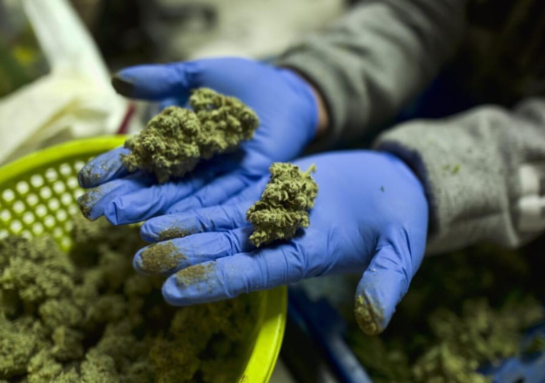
Q: Judging by the image, how wide do you think the blue nitrile glove at (x=332, y=242) is in cm? Number only.
A: 10.7
Q: How distant is the blue nitrile glove at (x=332, y=242) from the green plant debris at (x=190, y=134) in cm? Number only.
A: 10.8
Q: So how far away from us is the green plant debris at (x=190, y=134) in this picture in cm? Number only.
A: 33.9
Q: Sanity check: how long is the green plant debris at (x=190, y=134) really in cm? Number only.
A: 8.4
